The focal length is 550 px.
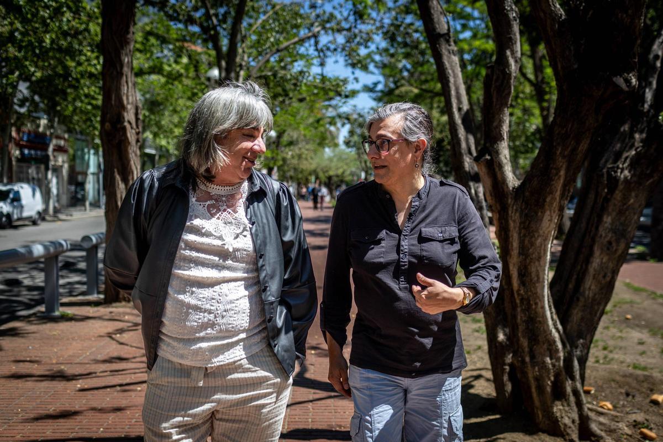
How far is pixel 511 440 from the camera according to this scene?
3.63 m

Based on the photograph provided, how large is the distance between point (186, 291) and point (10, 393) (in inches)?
126

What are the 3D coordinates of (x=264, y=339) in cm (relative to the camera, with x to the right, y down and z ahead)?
(-26, 47, 217)

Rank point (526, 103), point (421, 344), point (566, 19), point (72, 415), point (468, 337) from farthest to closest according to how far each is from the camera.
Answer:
point (526, 103) → point (468, 337) → point (72, 415) → point (566, 19) → point (421, 344)

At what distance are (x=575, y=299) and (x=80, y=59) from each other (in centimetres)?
1536

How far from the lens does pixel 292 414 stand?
160 inches

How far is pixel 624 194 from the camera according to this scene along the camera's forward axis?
351 centimetres

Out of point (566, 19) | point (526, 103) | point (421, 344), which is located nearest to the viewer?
point (421, 344)

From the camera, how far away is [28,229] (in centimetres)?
2164

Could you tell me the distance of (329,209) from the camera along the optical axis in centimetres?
4169

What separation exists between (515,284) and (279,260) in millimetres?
1874

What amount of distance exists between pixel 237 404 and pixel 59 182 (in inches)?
1612

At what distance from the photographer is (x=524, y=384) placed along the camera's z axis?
3.69m

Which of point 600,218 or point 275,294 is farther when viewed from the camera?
point 600,218

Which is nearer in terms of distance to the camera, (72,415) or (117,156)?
(72,415)

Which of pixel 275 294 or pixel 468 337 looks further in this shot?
pixel 468 337

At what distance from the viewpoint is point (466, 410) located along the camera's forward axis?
430 cm

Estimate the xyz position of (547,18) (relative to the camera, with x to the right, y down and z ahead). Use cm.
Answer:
(131, -122, 333)

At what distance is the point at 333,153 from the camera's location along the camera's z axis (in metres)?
76.8

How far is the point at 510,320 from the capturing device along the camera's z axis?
366 cm

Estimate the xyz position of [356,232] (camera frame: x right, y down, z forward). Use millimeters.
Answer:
(102, 49, 2275)

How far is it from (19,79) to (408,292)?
23433 millimetres

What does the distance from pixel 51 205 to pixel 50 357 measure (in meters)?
27.5
